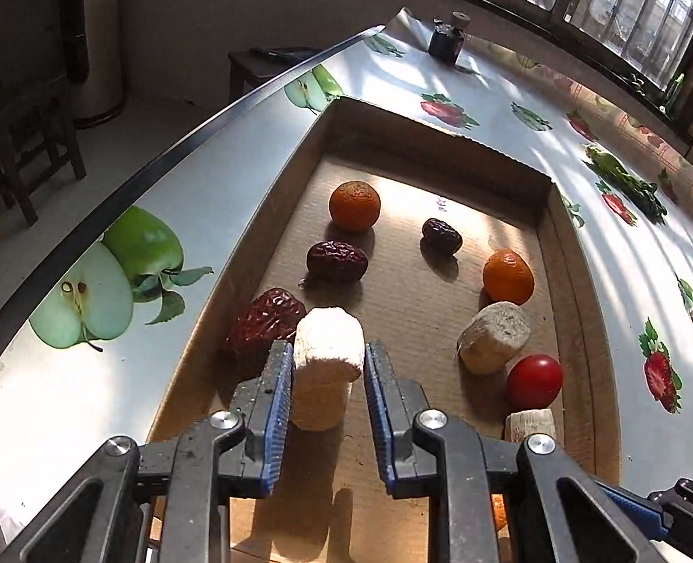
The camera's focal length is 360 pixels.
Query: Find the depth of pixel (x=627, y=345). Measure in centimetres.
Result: Roughly 22.2 centimeters
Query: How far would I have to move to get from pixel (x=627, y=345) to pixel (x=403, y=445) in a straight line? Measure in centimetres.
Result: Roughly 26.1 centimeters
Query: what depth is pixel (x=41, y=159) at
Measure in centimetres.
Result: Roughly 108.1 centimeters
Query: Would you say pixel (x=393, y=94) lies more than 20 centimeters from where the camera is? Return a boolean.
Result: True
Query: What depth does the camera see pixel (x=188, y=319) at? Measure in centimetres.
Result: Roughly 15.8 centimeters
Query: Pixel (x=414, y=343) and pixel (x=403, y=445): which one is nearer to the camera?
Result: Pixel (x=403, y=445)
